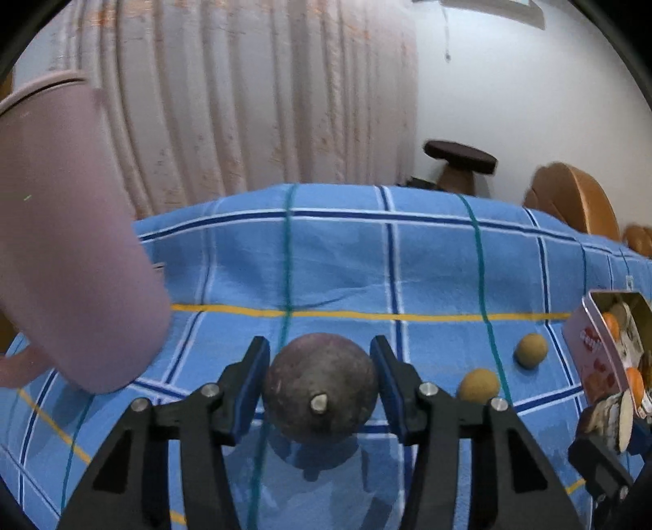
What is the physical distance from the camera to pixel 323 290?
0.185 m

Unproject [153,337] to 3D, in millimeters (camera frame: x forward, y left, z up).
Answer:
(158, 127, -45)

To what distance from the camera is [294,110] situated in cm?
92.2

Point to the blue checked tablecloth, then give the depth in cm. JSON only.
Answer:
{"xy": [342, 265], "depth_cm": 18.6}

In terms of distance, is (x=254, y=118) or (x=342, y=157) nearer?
(x=254, y=118)

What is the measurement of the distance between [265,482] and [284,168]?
3.656 feet

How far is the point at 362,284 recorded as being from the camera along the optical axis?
18.5cm

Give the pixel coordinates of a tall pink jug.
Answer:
(65,244)

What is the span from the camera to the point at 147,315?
0.155m

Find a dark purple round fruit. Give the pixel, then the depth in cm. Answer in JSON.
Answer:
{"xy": [319, 385], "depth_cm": 8.1}

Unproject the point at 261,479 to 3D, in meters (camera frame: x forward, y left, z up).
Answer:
(0.095, 0.029, -0.103)

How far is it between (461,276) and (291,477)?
0.596 ft

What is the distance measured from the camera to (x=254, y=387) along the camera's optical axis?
0.090 m

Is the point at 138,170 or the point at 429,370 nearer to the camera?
the point at 429,370

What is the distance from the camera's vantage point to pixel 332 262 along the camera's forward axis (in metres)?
0.186

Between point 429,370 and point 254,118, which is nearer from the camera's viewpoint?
point 429,370

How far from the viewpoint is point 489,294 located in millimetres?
172

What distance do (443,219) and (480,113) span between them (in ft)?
7.674

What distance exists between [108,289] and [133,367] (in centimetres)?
6.2

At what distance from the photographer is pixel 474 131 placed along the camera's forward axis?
1632mm
